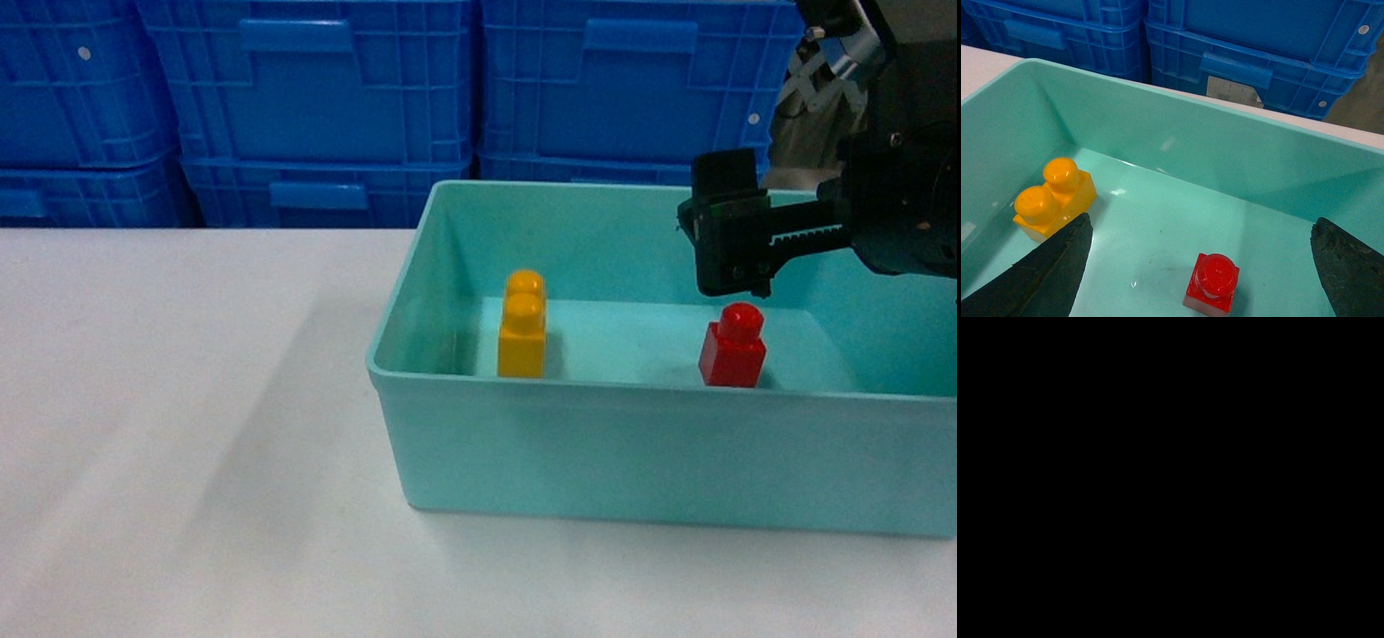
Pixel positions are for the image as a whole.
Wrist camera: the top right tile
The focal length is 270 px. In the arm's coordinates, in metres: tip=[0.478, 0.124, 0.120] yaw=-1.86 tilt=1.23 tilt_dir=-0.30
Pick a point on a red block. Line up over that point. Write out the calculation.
Red block: at (1212, 282)
Spot straight below the gripper: (1184, 295)
Offset right in the image ≈ 0.016 m
Offset up in the image ≈ 0.003 m
Image right, in the arm's axes = (cos(yaw), sin(yaw)) = (cos(-1.86), sin(-1.86)) = (-0.285, -0.958)
Image up, in the arm's axes = (-sin(yaw), cos(yaw)) = (0.958, -0.285)
Move = offset right * image right + offset up * image up = 0.016 * (-0.285, -0.958) + 0.003 * (0.958, -0.285) = (-0.002, -0.016) m
Goal = tip + move = (0.478, 0.124) + (-0.002, -0.016) = (0.476, 0.108) m
Length of the move = sqrt((-0.002)^2 + (-0.016)^2) = 0.016 m
Lined up before the move (within 0.02 m)? 0.016 < 0.02, so yes
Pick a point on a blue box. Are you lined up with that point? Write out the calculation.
Blue box: at (1227, 38)
Spot straight below the gripper: (1184, 295)
Offset right in the image ≈ 0.057 m
Offset up in the image ≈ 0.327 m
Image right, in the arm's axes = (cos(yaw), sin(yaw)) = (cos(-1.86), sin(-1.86)) = (-0.285, -0.958)
Image up, in the arm's axes = (-sin(yaw), cos(yaw)) = (0.958, -0.285)
Move = offset right * image right + offset up * image up = 0.057 * (-0.285, -0.958) + 0.327 * (0.958, -0.285) = (0.297, -0.148) m
Goal = tip + move = (0.478, 0.124) + (0.297, -0.148) = (0.775, -0.024) m
Length of the move = sqrt(0.297^2 + (-0.148)^2) = 0.332 m
Lined up (within 0.02 m)? 0.332 >= 0.02, so no
